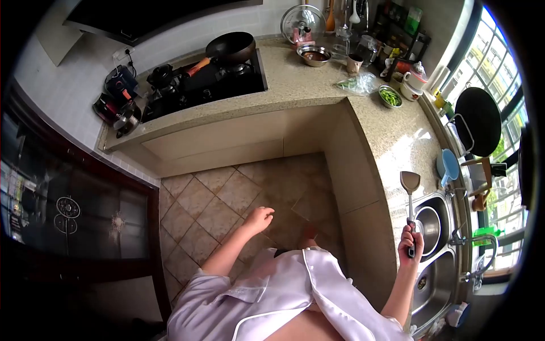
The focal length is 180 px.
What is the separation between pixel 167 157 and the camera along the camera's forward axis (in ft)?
4.535

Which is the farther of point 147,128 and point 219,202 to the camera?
point 219,202

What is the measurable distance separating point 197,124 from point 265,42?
2.413ft

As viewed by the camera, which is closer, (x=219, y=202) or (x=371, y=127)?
(x=371, y=127)

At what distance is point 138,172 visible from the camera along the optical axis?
1.262 meters

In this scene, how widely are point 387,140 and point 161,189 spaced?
1.897m

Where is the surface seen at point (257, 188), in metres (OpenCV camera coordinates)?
(-0.078, 0.185, 1.481)

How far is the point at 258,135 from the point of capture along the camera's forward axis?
1316 mm

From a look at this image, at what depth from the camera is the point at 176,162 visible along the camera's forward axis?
4.800 ft

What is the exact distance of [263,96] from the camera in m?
0.804

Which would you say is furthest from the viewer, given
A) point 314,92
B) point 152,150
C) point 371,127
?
point 152,150

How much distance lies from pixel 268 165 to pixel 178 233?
103.8cm

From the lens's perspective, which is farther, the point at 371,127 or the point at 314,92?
the point at 314,92

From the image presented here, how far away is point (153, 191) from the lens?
1.491 m

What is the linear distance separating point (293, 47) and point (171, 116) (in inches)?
36.56

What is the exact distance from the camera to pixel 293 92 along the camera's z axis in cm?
80.5

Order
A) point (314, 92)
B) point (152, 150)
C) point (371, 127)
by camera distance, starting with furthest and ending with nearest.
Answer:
point (152, 150)
point (314, 92)
point (371, 127)

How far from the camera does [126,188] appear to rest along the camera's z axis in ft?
3.840

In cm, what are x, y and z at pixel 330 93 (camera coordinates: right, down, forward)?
(32.2, -37.0, 79.0)

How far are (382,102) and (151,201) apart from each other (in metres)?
2.029

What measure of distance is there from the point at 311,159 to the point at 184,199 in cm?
123.3

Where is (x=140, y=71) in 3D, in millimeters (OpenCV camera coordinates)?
(-1020, -768, 983)

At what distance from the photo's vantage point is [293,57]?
3.065ft
